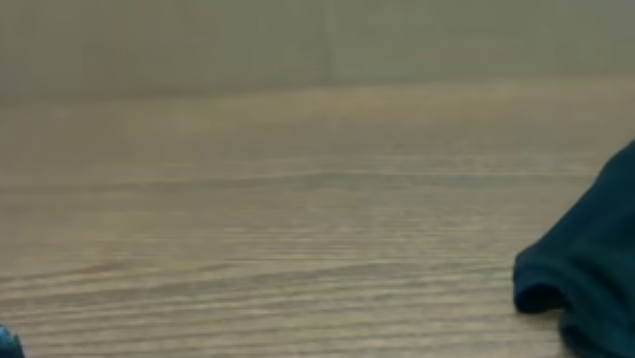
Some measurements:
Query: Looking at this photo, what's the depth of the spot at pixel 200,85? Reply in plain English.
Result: 66.6 centimeters.
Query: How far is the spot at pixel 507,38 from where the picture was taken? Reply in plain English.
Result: Around 59.1 centimeters.
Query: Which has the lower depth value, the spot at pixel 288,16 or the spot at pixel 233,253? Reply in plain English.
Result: I'd say the spot at pixel 233,253.
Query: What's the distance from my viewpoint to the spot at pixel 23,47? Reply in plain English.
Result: 67.2 centimeters, roughly.
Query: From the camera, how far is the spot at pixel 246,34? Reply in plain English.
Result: Approximately 62.9 centimeters.
